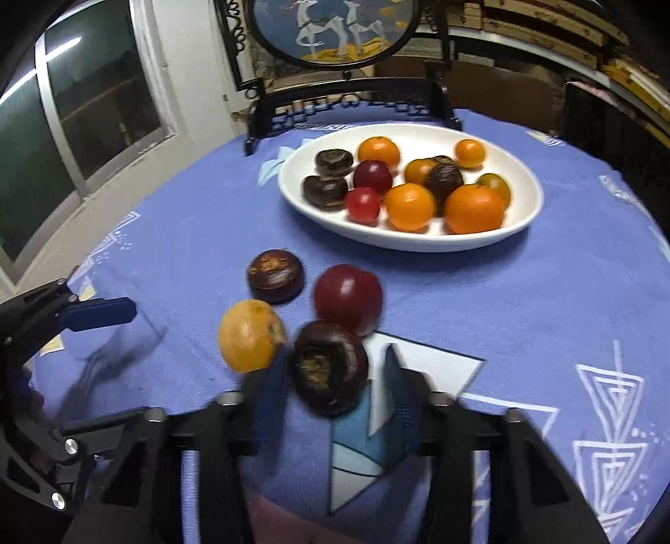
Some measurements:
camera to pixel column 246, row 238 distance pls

Approximately 224 millimeters

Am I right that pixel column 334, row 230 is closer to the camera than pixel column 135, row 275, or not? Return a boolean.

True

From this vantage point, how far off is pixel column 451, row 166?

Approximately 174 millimeters

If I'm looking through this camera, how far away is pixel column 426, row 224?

Approximately 178 millimeters

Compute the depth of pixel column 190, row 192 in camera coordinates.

Approximately 325 millimeters

